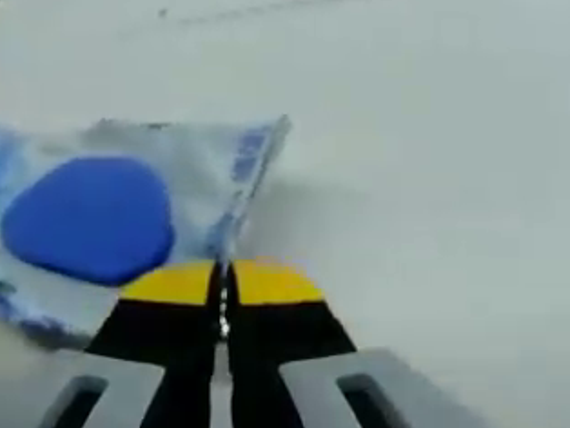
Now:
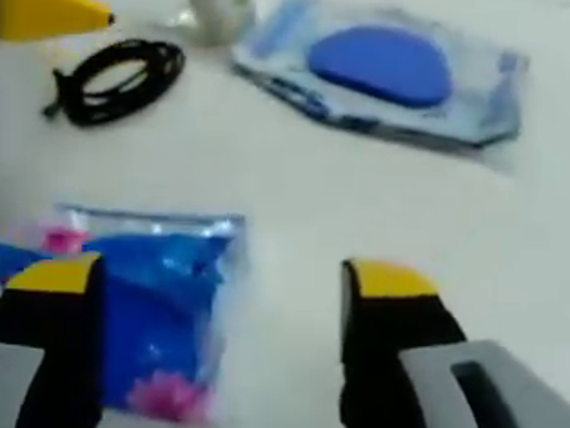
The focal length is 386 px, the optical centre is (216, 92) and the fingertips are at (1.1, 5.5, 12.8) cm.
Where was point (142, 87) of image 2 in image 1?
out of view
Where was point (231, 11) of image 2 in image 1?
out of view
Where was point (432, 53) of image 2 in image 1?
[147, 180]
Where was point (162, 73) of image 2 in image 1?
out of view
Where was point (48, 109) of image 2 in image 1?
out of view
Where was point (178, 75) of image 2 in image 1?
out of view
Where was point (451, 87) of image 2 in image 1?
[170, 232]
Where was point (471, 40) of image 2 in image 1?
[198, 138]
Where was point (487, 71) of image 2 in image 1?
[216, 187]
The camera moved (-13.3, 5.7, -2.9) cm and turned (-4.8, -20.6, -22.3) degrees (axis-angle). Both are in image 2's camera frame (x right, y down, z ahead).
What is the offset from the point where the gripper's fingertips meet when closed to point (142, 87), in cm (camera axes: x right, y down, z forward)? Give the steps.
Same point in image 1: out of view, so can't triangulate
Estimated depth: about 30.1 cm
Right of the camera = (x - centre x) * depth / focal length = (142 - 216) * 30.1 / 386 = -5.8 cm
Down from the camera = (y - centre y) * depth / focal length = (87 - 92) * 30.1 / 386 = -0.4 cm
Offset = (right, down, depth) - fingertips = (-5.8, -0.4, 30.1) - (1.1, 5.5, 12.8) = (-6.9, -5.9, 17.3) cm
Is that point where the fingertips would close? no
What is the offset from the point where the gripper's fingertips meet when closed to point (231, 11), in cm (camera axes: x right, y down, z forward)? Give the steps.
Same point in image 1: out of view, so can't triangulate
Estimated depth: about 31.8 cm
Right of the camera = (x - centre x) * depth / focal length = (231 - 216) * 31.8 / 386 = 1.2 cm
Down from the camera = (y - centre y) * depth / focal length = (11 - 92) * 31.8 / 386 = -6.7 cm
Offset = (right, down, depth) - fingertips = (1.2, -6.7, 31.8) - (1.1, 5.5, 12.8) = (0.1, -12.2, 19.0) cm
Is that point where the fingertips would close? no
